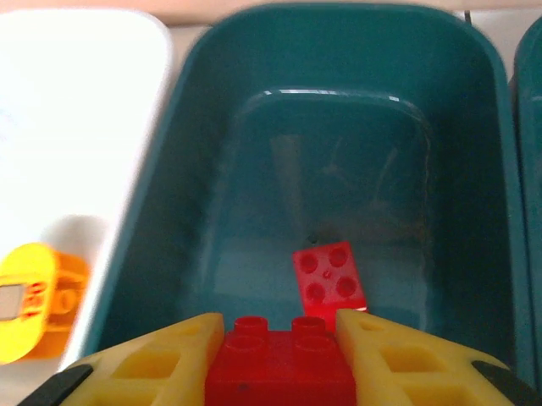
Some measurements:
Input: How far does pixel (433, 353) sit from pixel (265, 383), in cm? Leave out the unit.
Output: 3.4
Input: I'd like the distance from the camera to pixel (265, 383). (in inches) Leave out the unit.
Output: 2.6
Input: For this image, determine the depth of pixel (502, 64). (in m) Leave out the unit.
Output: 0.159
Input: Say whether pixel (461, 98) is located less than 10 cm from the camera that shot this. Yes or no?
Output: No.
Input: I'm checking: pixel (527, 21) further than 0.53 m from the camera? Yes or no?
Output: No.
